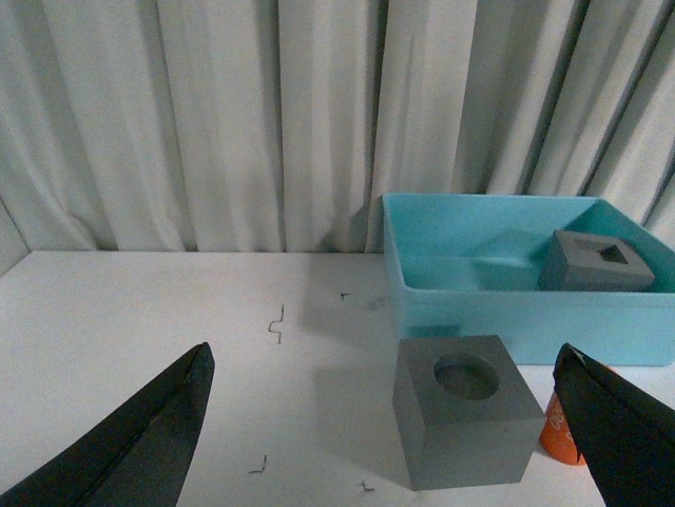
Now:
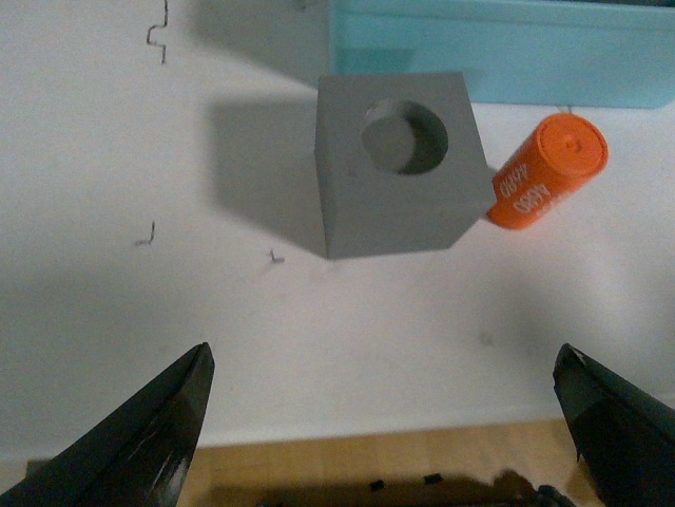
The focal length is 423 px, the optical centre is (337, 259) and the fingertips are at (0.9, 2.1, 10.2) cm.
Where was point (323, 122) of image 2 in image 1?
[405, 368]
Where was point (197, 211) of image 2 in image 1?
[302, 448]
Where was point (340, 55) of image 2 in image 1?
[409, 330]
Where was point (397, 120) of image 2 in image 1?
[458, 367]
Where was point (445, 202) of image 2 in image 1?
[507, 419]
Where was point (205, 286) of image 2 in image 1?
out of view
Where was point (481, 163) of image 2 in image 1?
[527, 391]
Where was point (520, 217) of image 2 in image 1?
[573, 446]
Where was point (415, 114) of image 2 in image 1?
[470, 362]
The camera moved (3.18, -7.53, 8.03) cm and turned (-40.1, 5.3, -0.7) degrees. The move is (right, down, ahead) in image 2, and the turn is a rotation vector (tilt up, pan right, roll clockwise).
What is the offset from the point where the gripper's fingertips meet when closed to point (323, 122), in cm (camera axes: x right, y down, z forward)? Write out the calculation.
Same point in image 1: (405, 368)
Lens distortion: small
Without the rotation = (405, 368) rotated by (40.1, -5.3, 0.7) degrees = (368, 57)
Parallax in y = 57 − 122 = -65 px
Pixels from centre = 57 − 259 = -202 px
Depth = (focal length × move down − pixels from centre × move ahead) / parallax = (423 × (-7.53) − (-202) × 8.03) / (-65) = (-3185.19 − (-1622.06)) / (-65) = -1563.13 / (-65) = 24.0 cm
Right of the camera = (x − centre x) × depth / focal length = (323 − 337) × 24.0 / 423 = -0.8 cm
Down from the camera = (y − centre y) × depth / focal length = (122 − 259) × 24.0 / 423 = -7.8 cm
From the fingertips = (right, down, depth) − fingertips = (-0.8, -7.8, 24.0) − (0.9, 2.1, 10.2) = (-1.7, -9.9, 13.8) cm
Between the fingers? no
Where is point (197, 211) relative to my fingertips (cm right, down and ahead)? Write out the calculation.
Same point in image 1: (302, 448)
Lens distortion: small
Without the rotation = (302, 448) rotated by (40.1, -5.3, 0.7) degrees = (263, 137)
Parallax in y = 137 − 211 = -74 px
Pixels from centre = 137 − 259 = -122 px
Depth = (focal length × move down − pixels from centre × move ahead) / parallax = (423 × (-7.53) − (-122) × 8.03) / (-74) = (-3185.19 − (-979.66)) / (-74) = -2205.53 / (-74) = 29.8 cm
Right of the camera = (x − centre x) × depth / focal length = (197 − 337) × 29.8 / 423 = -9.9 cm
Down from the camera = (y − centre y) × depth / focal length = (211 − 259) × 29.8 / 423 = -3.4 cm
From the fingertips = (right, down, depth) − fingertips = (-9.9, -3.4, 29.8) − (0.9, 2.1, 10.2) = (-10.8, -5.5, 19.6) cm
Between the fingers? no
